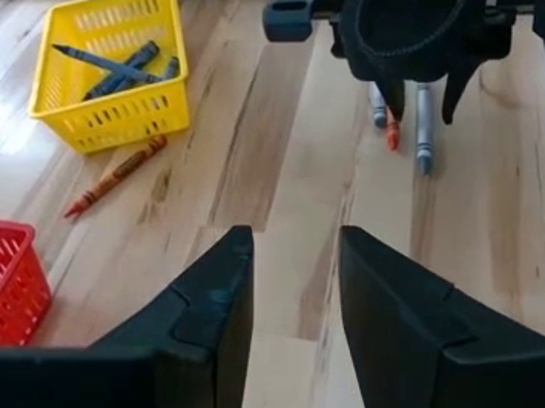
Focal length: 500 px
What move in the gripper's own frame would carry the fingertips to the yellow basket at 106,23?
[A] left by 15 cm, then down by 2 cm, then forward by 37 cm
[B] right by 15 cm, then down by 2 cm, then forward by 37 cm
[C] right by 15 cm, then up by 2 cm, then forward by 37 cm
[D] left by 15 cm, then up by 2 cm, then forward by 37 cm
[D] left by 15 cm, then up by 2 cm, then forward by 37 cm
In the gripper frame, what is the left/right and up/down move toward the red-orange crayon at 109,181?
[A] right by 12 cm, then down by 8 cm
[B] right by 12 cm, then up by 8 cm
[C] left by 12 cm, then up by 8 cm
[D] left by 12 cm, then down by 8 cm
[D] left by 12 cm, then down by 8 cm
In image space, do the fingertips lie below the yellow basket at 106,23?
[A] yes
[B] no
[A] yes
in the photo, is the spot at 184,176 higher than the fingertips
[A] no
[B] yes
[B] yes
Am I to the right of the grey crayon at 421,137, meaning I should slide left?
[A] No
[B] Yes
[A] No
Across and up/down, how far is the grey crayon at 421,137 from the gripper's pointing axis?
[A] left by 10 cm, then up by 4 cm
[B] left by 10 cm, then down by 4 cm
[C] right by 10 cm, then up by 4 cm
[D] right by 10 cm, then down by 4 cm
[D] right by 10 cm, then down by 4 cm
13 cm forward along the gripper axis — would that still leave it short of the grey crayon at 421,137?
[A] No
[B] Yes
[B] Yes
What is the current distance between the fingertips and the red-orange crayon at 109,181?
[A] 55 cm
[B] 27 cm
[B] 27 cm
